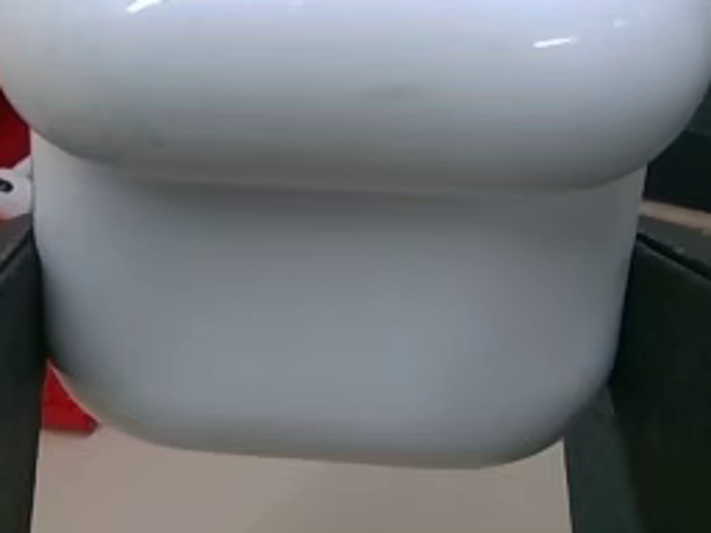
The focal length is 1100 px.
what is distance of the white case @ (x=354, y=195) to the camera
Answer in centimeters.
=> Approx. 8.2 centimeters
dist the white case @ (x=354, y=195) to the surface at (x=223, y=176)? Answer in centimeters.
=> Approx. 1.0 centimeters
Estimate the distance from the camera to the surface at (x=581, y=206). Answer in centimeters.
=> Approx. 8.3 centimeters
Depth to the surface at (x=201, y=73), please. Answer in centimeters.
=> Approx. 7.1 centimeters
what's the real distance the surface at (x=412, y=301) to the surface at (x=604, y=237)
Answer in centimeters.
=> Approx. 1.5 centimeters
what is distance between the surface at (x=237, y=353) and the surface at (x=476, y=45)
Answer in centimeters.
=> Approx. 3.2 centimeters
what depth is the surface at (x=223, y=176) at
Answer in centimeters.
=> Approx. 7.8 centimeters
